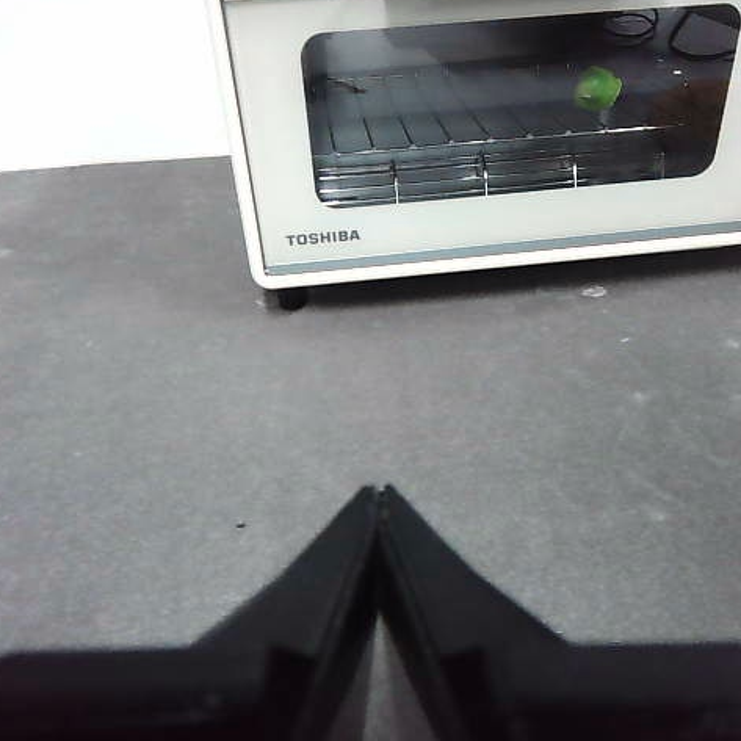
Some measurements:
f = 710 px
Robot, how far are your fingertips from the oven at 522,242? ~12.7 inches
